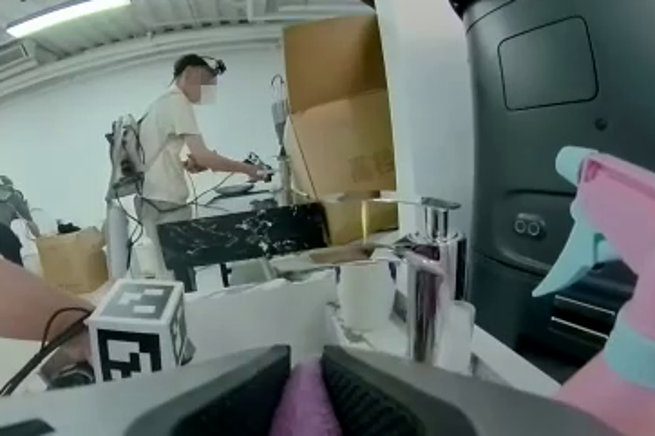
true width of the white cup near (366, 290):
0.063 m
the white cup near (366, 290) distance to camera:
0.296 m
